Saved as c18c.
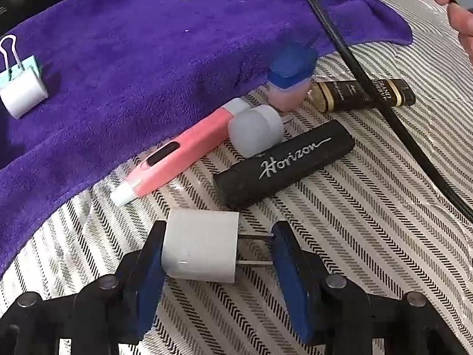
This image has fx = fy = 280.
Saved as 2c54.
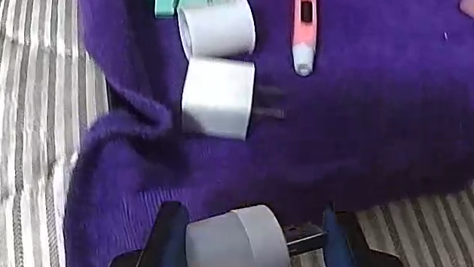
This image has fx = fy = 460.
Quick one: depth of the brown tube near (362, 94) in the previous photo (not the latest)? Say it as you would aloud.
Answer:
Sixteen centimetres
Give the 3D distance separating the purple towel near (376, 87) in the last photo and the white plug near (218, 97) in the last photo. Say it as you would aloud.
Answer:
Nine centimetres
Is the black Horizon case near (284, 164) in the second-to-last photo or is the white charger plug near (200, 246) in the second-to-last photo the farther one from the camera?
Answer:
The black Horizon case
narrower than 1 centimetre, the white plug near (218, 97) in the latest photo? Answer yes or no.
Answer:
No
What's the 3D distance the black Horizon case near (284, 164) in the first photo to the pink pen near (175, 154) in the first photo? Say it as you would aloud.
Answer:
Five centimetres
